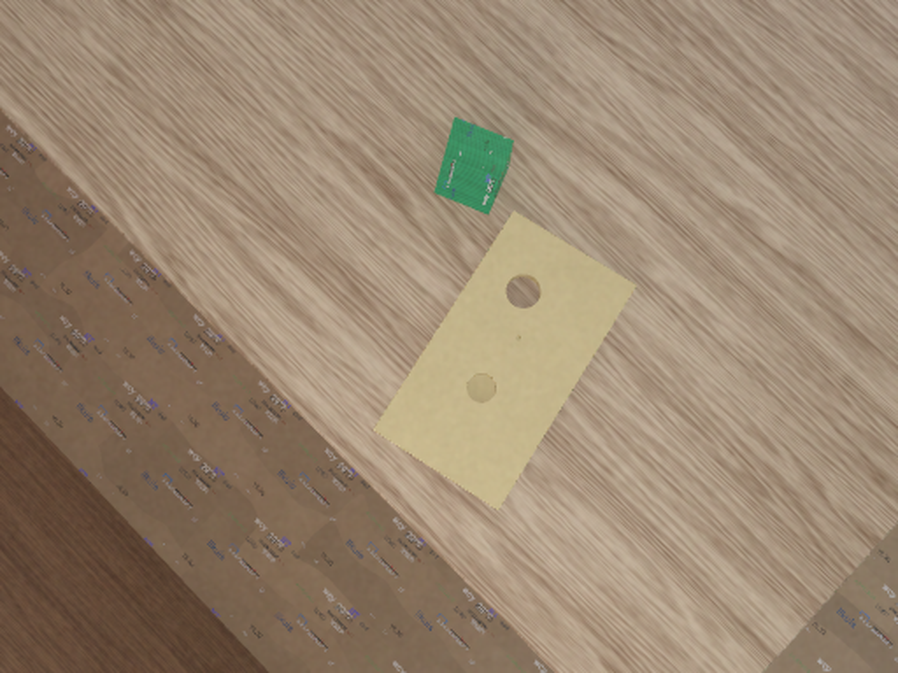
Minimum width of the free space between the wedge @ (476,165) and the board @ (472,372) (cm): 1.7
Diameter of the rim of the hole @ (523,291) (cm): 2.9
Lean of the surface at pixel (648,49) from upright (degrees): 90
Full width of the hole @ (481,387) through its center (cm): 2.4
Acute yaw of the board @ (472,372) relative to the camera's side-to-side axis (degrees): 58
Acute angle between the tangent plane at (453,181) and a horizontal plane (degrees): 55
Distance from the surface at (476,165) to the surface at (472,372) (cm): 16.7
